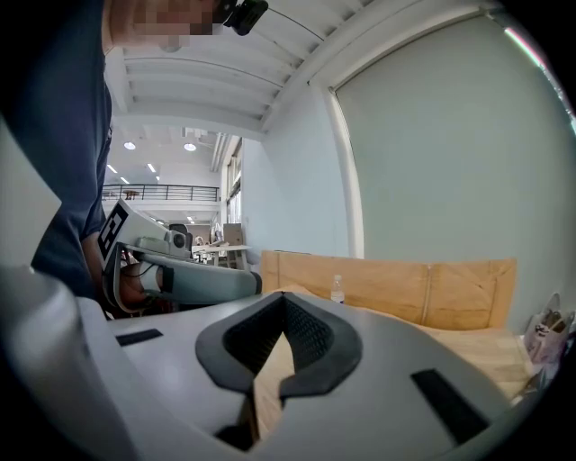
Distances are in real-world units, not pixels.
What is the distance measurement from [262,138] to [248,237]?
1695mm

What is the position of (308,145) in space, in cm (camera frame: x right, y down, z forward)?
(18.7, -75.8, 112.0)

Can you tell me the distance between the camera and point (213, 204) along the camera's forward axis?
20.263 ft

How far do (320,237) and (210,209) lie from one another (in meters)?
6.52

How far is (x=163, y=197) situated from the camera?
493.6 cm

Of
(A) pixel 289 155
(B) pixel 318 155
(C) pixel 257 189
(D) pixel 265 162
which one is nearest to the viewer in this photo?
(B) pixel 318 155

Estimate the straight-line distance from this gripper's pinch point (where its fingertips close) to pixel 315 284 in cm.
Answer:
98.3

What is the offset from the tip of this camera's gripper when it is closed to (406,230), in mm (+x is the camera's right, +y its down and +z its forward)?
(716, -39, 557)

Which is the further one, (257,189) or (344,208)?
(257,189)

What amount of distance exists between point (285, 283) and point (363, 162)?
4.146 ft

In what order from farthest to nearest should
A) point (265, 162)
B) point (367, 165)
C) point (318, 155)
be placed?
point (265, 162) → point (318, 155) → point (367, 165)

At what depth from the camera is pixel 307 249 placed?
1.16 metres

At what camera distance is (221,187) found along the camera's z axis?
5712 millimetres

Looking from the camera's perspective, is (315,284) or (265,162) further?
(265,162)

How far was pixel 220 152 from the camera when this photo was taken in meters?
5.19

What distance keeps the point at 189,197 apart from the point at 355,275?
7251 millimetres

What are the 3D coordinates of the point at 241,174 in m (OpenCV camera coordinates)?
(-1.016, -1.205, 2.812)

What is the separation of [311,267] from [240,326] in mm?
1018

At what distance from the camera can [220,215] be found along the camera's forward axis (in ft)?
18.38

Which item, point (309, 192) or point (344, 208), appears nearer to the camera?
point (344, 208)

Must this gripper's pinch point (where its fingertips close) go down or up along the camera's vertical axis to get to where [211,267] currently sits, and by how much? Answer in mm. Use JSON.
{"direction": "up", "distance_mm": 24}

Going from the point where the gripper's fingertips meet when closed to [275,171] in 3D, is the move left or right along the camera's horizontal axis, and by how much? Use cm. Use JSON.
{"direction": "left", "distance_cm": 13.9}

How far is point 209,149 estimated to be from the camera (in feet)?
17.81

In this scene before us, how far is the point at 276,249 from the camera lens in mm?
1584

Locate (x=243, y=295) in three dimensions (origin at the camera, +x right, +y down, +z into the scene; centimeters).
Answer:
(-3.3, 5.0, 9.3)

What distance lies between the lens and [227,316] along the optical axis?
68 millimetres

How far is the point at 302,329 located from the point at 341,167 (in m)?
1.00
